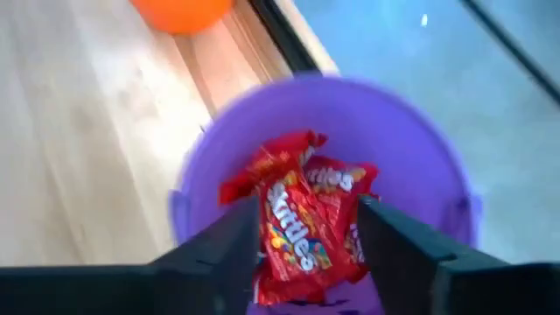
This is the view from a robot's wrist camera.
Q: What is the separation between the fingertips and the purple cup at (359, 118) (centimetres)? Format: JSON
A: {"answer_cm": 7.5}
